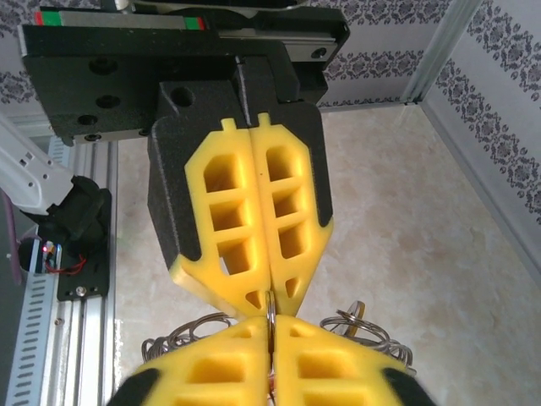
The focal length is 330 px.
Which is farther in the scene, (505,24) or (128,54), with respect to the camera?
(505,24)

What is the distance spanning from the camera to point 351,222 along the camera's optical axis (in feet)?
2.03

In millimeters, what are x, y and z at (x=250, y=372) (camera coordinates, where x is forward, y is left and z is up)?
(63, 4, -32)

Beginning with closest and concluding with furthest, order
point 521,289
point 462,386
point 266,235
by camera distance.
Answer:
point 266,235 → point 462,386 → point 521,289

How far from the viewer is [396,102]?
867mm

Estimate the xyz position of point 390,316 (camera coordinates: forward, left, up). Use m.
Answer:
(0.529, -0.192, -0.176)

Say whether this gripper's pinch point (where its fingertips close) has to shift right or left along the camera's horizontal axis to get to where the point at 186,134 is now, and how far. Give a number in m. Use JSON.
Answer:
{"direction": "left", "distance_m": 0.023}

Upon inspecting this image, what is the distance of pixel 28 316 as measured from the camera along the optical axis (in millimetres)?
479

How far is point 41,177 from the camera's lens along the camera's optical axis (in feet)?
1.28

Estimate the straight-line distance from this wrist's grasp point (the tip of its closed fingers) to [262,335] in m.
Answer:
0.02

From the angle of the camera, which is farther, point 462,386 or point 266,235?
point 462,386

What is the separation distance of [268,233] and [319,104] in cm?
80.6

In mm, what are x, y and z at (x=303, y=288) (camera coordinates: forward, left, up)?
(106, -11, -26)

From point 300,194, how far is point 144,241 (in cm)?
51.0

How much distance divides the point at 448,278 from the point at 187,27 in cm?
61.0

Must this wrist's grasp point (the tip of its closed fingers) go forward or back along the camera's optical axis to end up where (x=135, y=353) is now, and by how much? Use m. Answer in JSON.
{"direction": "forward", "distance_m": 0.374}

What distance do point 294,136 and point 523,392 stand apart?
0.60 m

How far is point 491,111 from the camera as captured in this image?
67.6 cm

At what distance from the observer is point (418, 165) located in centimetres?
71.3

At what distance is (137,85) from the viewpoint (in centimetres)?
9.6

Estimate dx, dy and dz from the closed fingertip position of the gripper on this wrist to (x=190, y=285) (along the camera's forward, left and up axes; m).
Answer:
(0.006, 0.025, 0.012)

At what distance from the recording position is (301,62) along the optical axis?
13.3 cm

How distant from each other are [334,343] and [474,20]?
84.5 centimetres

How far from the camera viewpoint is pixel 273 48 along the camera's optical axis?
102 mm

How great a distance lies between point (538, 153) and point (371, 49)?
1.286ft

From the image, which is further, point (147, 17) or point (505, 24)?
point (505, 24)

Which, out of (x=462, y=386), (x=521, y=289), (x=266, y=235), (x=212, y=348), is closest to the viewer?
(x=212, y=348)
